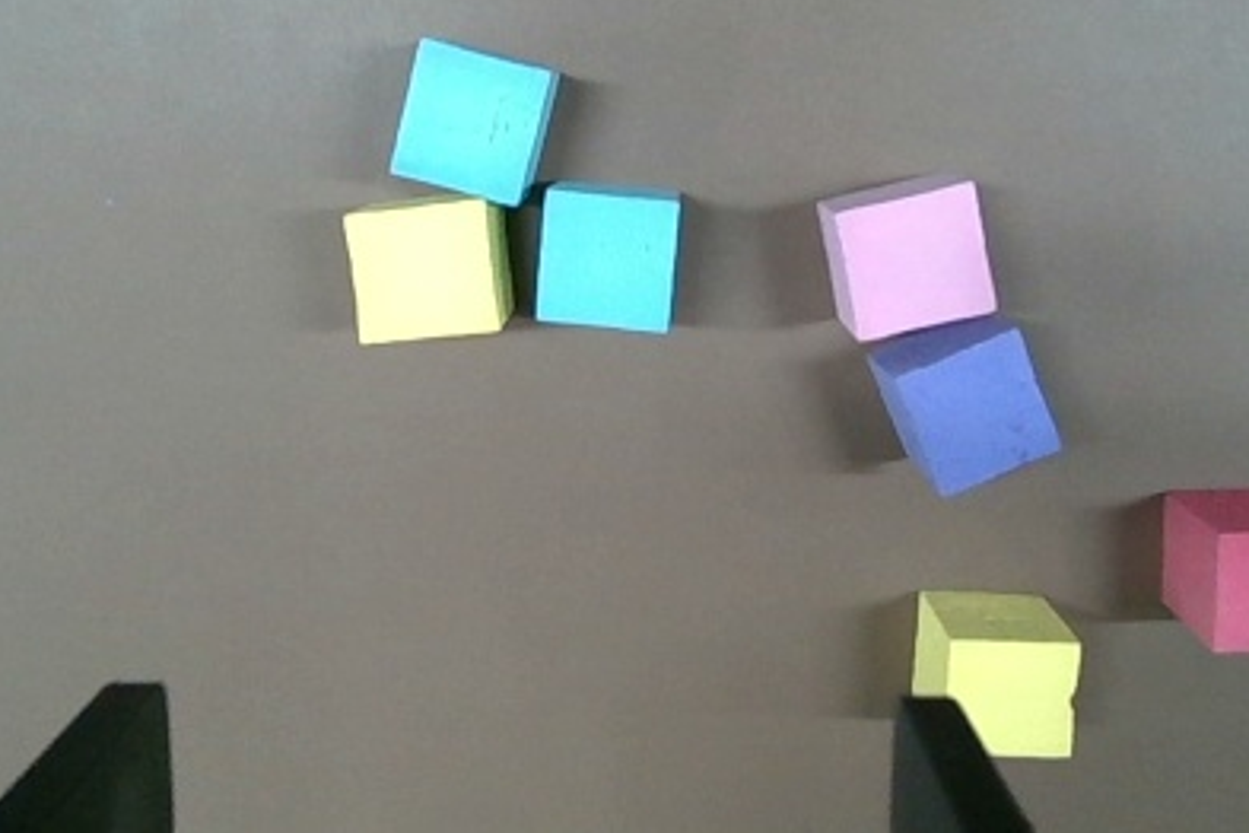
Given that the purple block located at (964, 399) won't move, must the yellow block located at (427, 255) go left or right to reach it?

Right

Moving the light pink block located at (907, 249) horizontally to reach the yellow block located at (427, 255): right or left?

Left

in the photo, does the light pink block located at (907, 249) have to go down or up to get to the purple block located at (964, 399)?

Down

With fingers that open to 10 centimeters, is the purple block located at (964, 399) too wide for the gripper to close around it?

No

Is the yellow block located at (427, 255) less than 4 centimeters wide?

No

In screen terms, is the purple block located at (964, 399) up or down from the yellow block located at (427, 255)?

Down

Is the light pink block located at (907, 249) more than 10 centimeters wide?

No

